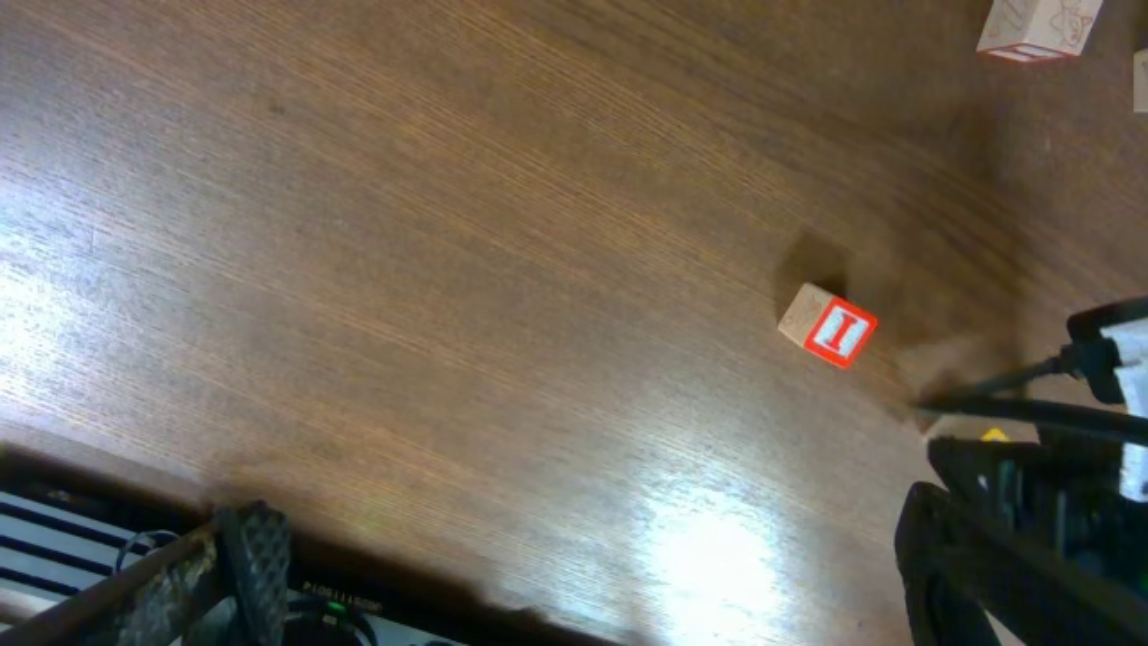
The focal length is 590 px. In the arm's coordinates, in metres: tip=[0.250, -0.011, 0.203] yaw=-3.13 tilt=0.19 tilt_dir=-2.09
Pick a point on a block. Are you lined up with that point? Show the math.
Block: at (827, 323)
Where the gripper would land: (533, 269)
Error right in the image ≈ 0.147 m
Error up in the image ≈ -0.024 m
Image right, in the arm's axes = (cos(yaw), sin(yaw)) = (cos(-3.13), sin(-3.13)) = (-1.000, -0.012)
Image up, in the arm's axes = (-sin(yaw), cos(yaw)) = (0.012, -1.000)
Move = error right · image right + error up · image up = 0.147 · (-1.000, -0.012) + (-0.024) · (0.012, -1.000) = (-0.147, 0.022) m
Goal = tip + move = (0.250, -0.011) + (-0.147, 0.022) = (0.103, 0.011) m
Distance to move = √((-0.147)² + 0.022²) = 0.149 m
Lined up (within 0.02 m)? 0.149 ≥ 0.02, so no
